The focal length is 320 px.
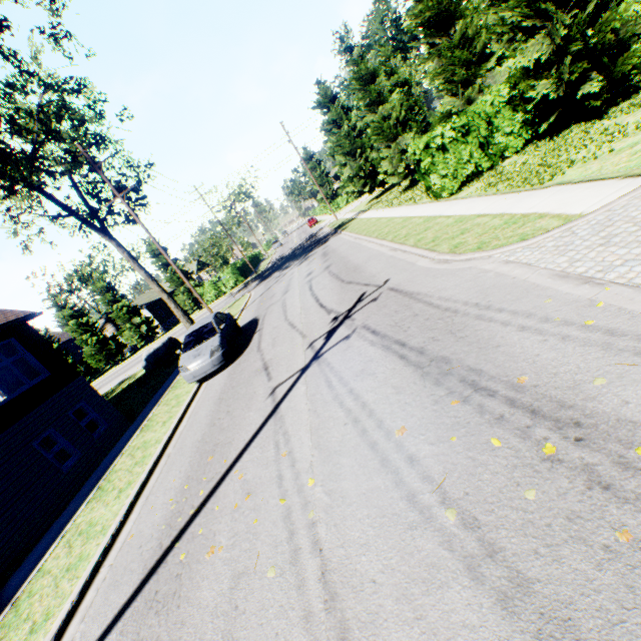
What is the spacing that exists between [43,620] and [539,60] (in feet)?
65.2

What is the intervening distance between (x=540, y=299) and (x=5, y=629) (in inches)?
403

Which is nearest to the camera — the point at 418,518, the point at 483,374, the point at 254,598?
the point at 418,518

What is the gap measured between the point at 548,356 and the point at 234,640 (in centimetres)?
456

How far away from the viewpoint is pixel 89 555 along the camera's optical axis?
19.2 ft

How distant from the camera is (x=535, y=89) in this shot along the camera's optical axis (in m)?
11.4

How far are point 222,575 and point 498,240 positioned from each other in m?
7.95

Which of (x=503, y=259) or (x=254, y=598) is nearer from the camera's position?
(x=254, y=598)

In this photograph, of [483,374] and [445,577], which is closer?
[445,577]

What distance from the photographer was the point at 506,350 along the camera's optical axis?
4363mm

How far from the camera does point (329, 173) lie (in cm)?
5803

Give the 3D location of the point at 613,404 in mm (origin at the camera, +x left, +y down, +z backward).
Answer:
(-2724, 778, -2980)

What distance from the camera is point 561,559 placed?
2299 millimetres

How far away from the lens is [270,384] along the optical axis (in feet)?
26.5

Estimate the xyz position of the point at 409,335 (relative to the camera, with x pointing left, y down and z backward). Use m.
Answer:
(-1.71, 0.28, -6.18)

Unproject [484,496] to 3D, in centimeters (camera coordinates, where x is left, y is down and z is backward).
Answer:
(-151, 162, -295)

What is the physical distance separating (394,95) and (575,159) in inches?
683

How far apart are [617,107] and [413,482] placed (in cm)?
1546

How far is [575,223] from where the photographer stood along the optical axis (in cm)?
604

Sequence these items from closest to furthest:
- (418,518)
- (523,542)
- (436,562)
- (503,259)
(523,542)
(436,562)
(418,518)
(503,259)

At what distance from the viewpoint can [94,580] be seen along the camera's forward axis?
5340 millimetres

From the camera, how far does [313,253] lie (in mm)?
25281

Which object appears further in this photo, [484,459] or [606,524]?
[484,459]
